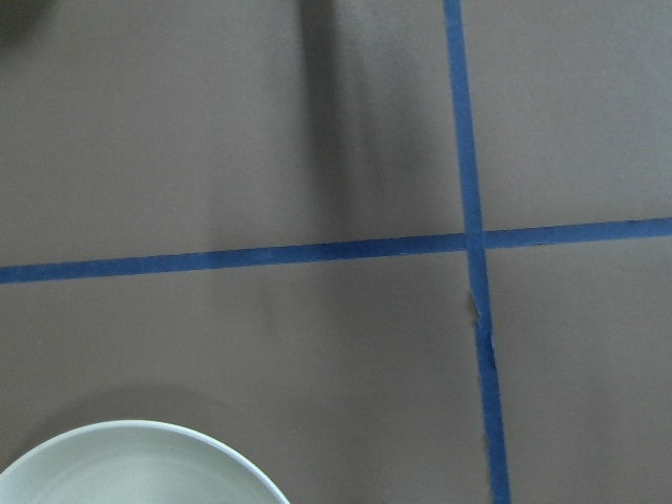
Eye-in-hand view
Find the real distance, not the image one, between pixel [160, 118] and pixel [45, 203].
85 millimeters.
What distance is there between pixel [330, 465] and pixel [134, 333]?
134 millimeters.
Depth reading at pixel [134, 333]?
281 millimeters.
